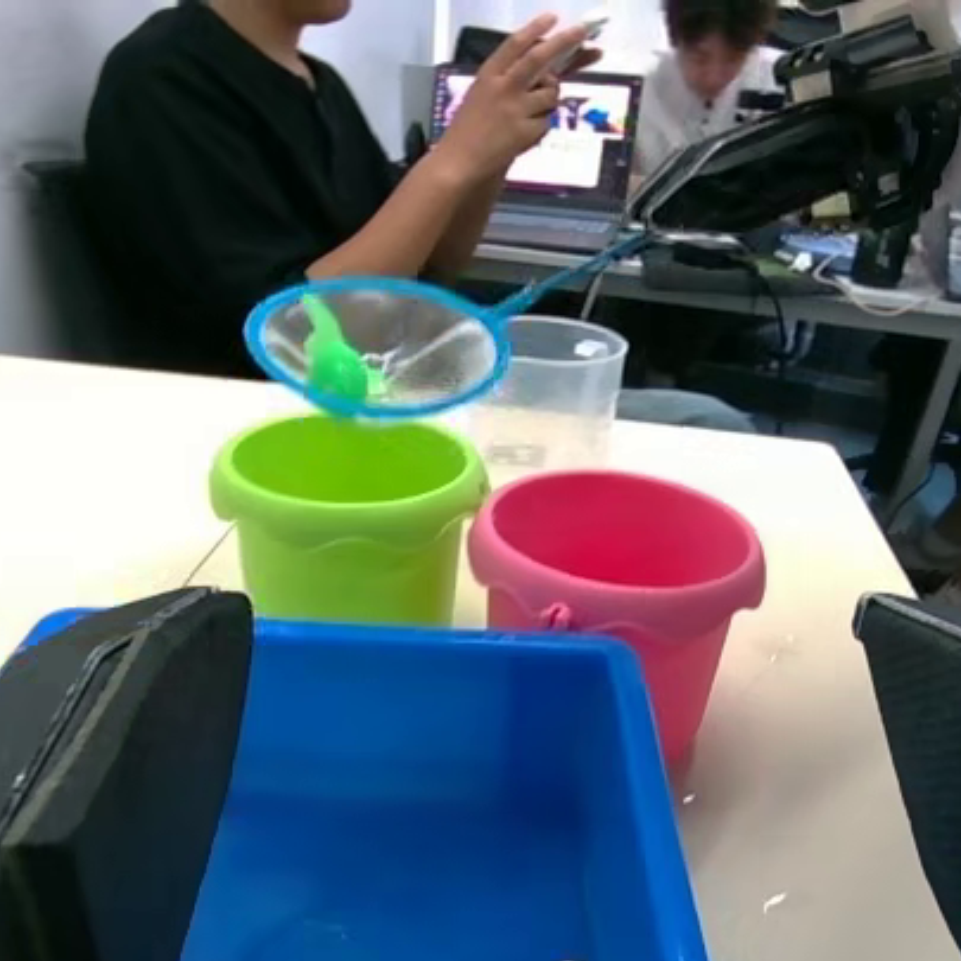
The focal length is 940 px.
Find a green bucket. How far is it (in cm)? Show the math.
Pixel: (349, 508)
Edge pixels: (217, 513), (461, 525)
Apparent size = √((461 - 217)² + (525 - 513)²) = 244 px
Real size ≈ 9.3 cm
Depth = focal length × real size / apparent size = 940 × 9.3 / 244 = 35.8 cm
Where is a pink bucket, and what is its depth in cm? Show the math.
Pixel: (639, 558)
Edge pixels: (513, 485), (718, 658)
Apparent size = √((718 - 513)² + (658 - 485)²) = 268 px
Real size ≈ 10.5 cm
Depth = focal length × real size / apparent size = 940 × 10.5 / 268 = 36.8 cm
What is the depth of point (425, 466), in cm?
40.3
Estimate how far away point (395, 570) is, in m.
0.36
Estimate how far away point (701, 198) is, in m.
0.33
